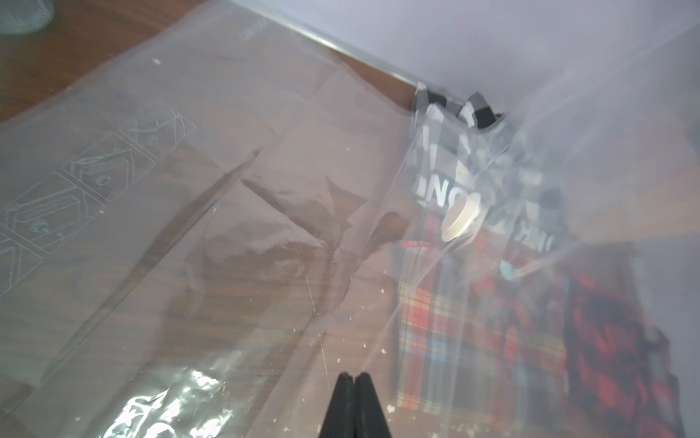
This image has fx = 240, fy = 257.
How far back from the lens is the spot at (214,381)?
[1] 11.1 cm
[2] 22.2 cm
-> 2
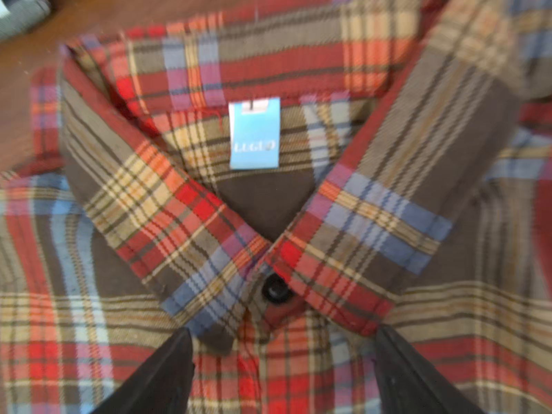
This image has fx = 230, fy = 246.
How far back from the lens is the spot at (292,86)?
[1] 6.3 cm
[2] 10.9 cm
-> 2
